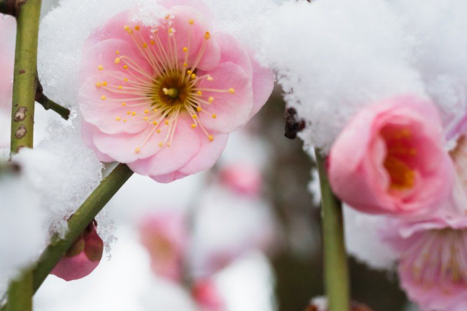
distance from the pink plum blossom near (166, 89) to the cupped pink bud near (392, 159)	1.4 inches
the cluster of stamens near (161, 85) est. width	0.7 inches
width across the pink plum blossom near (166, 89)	1.0 inches
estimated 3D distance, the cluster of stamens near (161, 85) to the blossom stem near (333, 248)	1.5 inches
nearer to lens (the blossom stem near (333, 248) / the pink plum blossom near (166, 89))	the blossom stem
